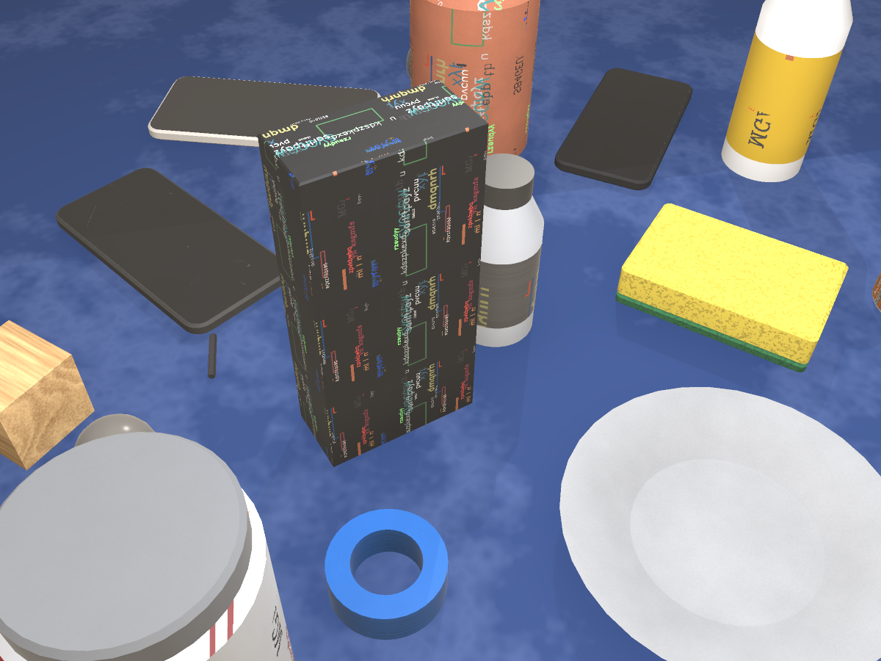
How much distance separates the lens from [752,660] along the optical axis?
0.37 m

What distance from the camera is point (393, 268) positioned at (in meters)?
0.38

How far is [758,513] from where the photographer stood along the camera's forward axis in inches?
16.98

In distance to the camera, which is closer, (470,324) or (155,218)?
(470,324)

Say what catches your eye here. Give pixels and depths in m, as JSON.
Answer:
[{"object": "box", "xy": [379, 261], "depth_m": 0.375}, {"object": "phone", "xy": [172, 249], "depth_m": 0.554}]

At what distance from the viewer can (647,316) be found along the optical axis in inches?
20.85

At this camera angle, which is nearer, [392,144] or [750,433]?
[392,144]

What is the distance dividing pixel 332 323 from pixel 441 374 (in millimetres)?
84

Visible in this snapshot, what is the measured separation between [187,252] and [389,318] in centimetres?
20.5

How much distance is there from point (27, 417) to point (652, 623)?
30.4cm

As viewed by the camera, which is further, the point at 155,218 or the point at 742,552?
the point at 155,218

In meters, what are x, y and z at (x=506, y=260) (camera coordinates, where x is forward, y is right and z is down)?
(0.464, 0.034, -0.036)

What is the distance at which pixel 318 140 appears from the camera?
0.35 meters

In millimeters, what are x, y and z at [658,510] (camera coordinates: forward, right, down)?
(431, 104, 86)

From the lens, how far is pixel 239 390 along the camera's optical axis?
48.6 centimetres

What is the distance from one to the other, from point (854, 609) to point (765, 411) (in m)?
0.11

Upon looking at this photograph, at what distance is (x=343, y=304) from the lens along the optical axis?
0.38 metres

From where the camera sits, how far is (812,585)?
405 mm
